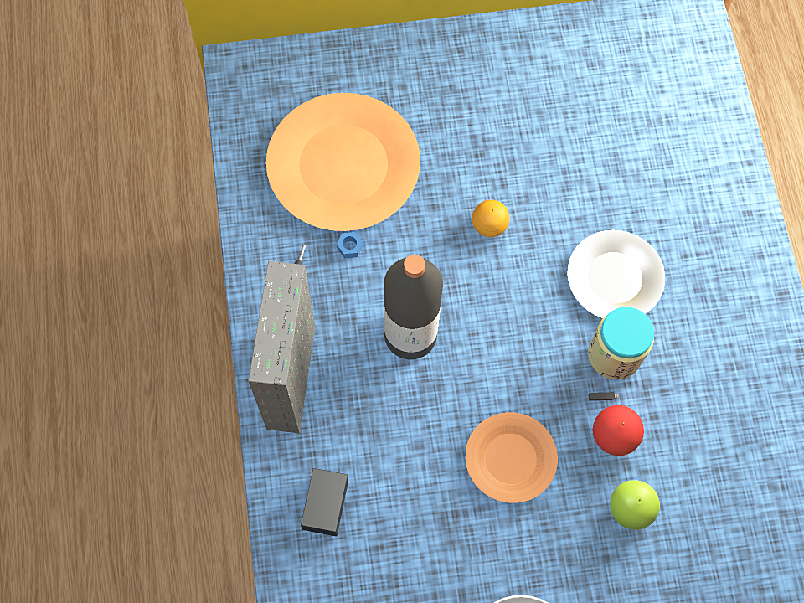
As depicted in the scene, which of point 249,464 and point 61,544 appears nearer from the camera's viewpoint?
point 249,464

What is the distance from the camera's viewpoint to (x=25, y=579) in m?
2.719

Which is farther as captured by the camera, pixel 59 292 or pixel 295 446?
pixel 59 292

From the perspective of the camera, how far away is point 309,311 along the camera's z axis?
1889mm

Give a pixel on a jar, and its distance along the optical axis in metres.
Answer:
[621, 342], 1.879 metres

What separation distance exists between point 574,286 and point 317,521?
581mm

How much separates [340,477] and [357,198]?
1.637 ft

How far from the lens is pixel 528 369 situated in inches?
78.30

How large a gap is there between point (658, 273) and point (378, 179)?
50.6cm

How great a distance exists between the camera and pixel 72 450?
2.823 metres

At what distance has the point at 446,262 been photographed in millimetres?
2054

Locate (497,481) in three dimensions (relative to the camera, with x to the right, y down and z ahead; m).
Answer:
(0.152, 0.287, 1.917)

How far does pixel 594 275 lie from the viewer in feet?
6.705

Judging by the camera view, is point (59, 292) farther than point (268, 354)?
Yes

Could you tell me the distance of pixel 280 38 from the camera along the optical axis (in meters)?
2.204

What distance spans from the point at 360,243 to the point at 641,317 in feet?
1.598

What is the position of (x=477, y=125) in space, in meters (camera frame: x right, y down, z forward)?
(0.135, -0.314, 2.146)

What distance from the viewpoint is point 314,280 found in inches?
80.31
